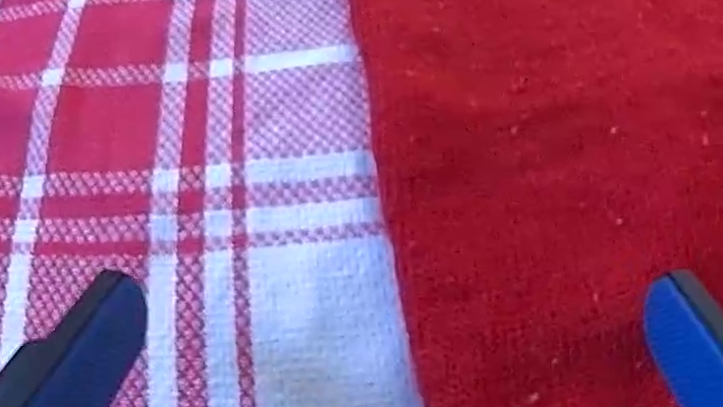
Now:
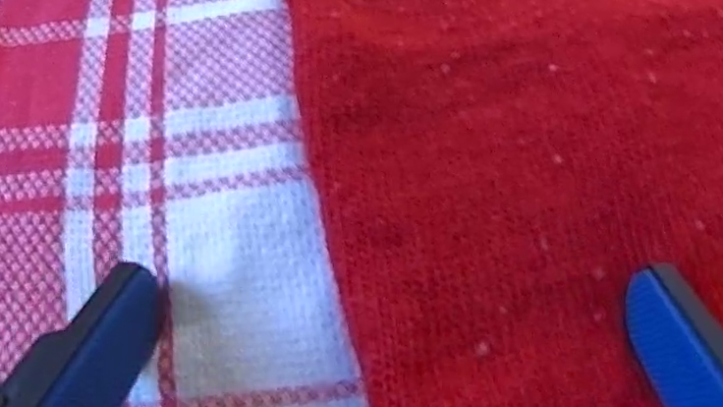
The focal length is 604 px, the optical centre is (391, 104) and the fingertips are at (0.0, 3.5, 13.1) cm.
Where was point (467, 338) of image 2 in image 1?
[522, 387]
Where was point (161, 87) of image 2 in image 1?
[241, 136]
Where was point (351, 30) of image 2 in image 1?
[426, 90]
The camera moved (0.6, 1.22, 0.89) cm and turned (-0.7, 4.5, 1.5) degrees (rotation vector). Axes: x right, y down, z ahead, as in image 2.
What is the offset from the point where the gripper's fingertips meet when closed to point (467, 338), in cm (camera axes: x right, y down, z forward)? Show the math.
Match in image 1: (522, 387)
Lens distortion: too large to triangulate
Depth: about 10.1 cm
Right of the camera: about 1.4 cm
Down from the camera: about 4.1 cm
From the fingertips = (right, down, depth) - fingertips = (1.4, 4.1, 10.1) - (0.0, 3.5, 13.1) = (1.4, 0.6, -3.0) cm
If I closed now, would that point be between the fingertips? maybe
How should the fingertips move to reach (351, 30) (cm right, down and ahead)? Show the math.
Match in image 1: (426, 90)
Lens distortion: small
Without the rotation = (426, 90) rotated by (0.7, -4.5, -1.5) degrees = (378, 82)
Shift in y = 82 - 30 = 52 px
Pixels from centre = 82 - 104 = -22 px
Depth = (focal length * move down - pixels from centre * move ahead) / shift = (604 * 1.22 - (-22) * 0.89) / 52 = (736.88 - (-19.58)) / 52 = 756.46 / 52 = 14.5 cm
Right of the camera = (x - centre x) * depth / focal length = (351 - 391) * 14.5 / 604 = -1.0 cm
Down from the camera = (y - centre y) * depth / focal length = (30 - 104) * 14.5 / 604 = -1.8 cm
From the fingertips = (right, down, depth) - fingertips = (-1.0, -1.8, 14.5) - (0.0, 3.5, 13.1) = (-1.0, -5.3, 1.4) cm
If I closed now, would that point be between the fingertips? no
